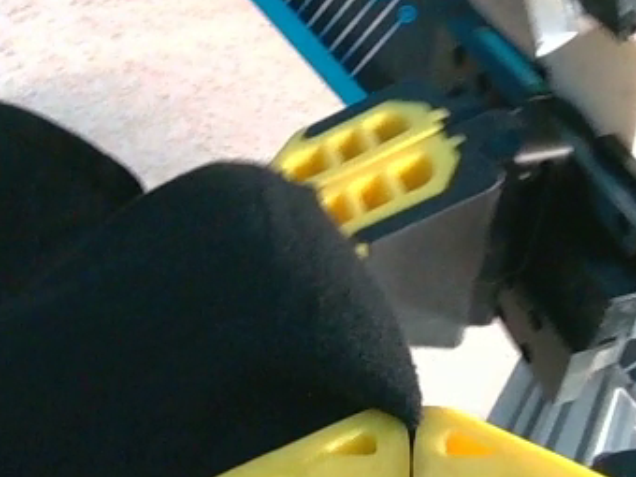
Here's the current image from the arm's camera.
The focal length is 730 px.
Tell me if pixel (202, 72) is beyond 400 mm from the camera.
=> Yes.
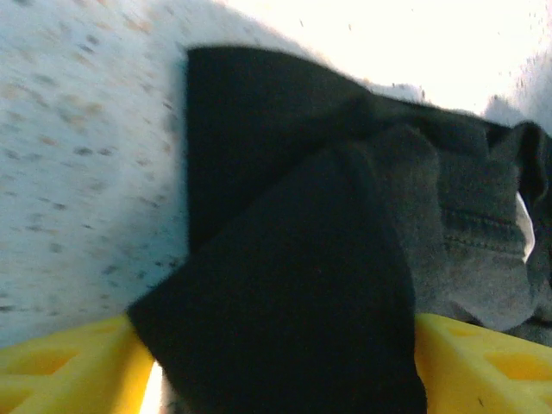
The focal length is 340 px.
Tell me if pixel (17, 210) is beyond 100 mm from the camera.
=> No.
